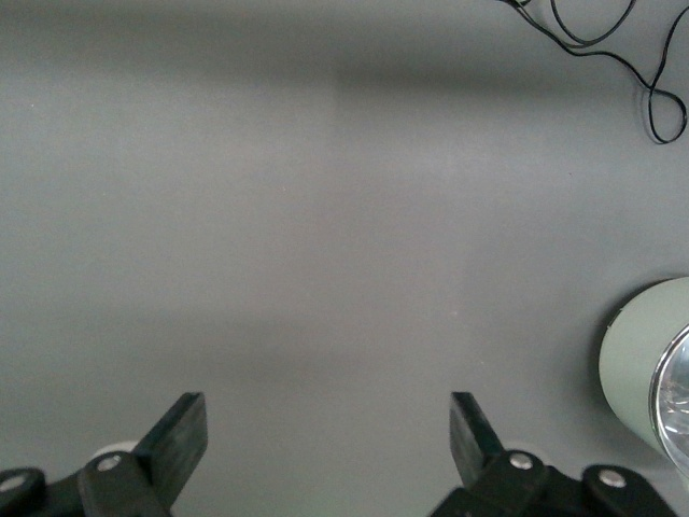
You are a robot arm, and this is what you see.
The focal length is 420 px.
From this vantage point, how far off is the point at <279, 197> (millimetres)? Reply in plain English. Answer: Somewhere near 610 millimeters.
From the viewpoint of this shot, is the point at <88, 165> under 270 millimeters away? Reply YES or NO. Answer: NO
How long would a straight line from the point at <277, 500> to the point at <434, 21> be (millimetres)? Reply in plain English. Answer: It's about 760 millimeters.
